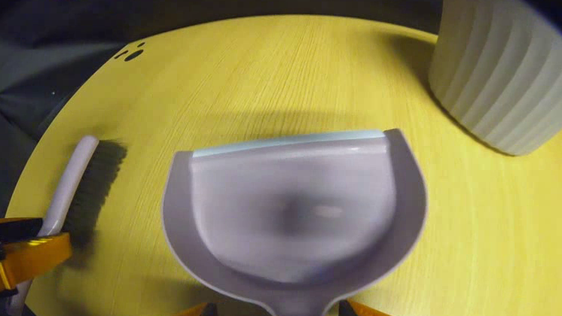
- point (92, 226) depth (from camera): 8.4 inches
- point (322, 91) depth (from camera): 12.0 inches
- point (123, 74) depth (from camera): 17.6 inches
- point (297, 117) depth (from camera): 11.0 inches
- point (268, 56) depth (from camera): 14.7 inches
- point (279, 54) depth (from camera): 14.7 inches
